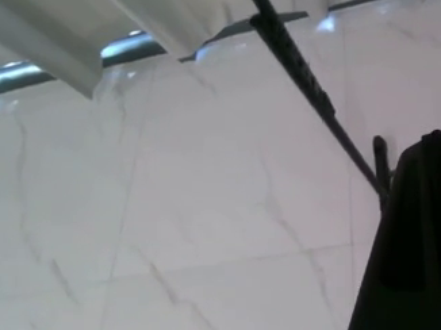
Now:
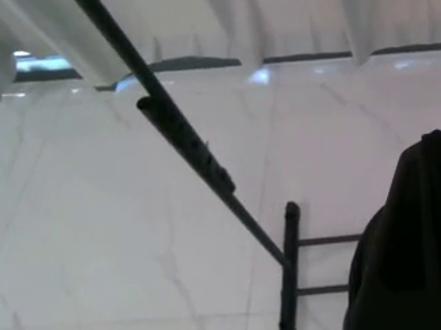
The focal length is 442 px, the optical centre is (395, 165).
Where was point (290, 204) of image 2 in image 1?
[376, 139]
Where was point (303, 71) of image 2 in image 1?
[368, 13]
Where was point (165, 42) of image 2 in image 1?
[233, 4]
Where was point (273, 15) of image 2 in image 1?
out of view
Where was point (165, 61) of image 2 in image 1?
[236, 23]
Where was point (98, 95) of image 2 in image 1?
[181, 66]
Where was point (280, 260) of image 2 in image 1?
[377, 189]
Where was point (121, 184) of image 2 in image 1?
[217, 142]
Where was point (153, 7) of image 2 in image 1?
out of view
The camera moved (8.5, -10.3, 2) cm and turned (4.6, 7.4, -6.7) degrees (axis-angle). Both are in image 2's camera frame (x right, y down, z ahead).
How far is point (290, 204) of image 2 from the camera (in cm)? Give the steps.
In image 1: (376, 139)
Lens distortion: small
With the camera's turn undone = (376, 139) rotated by (-4.6, -7.4, 6.7) degrees = (319, 169)
Shift in y = 169 - 204 = -35 px
Pixels from centre = 169 - 165 = 4 px
Depth = (focal length · move down - pixels from centre · move ahead) / shift = (442 · (-10.3) - 4 · 2) / (-35) = (-4552.6 - 8) / (-35) = -4560.6 / (-35) = 130.3 cm
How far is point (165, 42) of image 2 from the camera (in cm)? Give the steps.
In image 1: (233, 4)
Lens distortion: small
With the camera's turn undone = (233, 4) rotated by (-4.6, -7.4, 6.7) degrees = (189, 14)
Shift in y = 14 - 42 = -28 px
Pixels from centre = 14 - 165 = -151 px
Depth = (focal length · move down - pixels from centre · move ahead) / shift = (442 · (-10.3) - (-151) · 2) / (-28) = (-4552.6 - (-302)) / (-28) = -4250.6 / (-28) = 151.8 cm
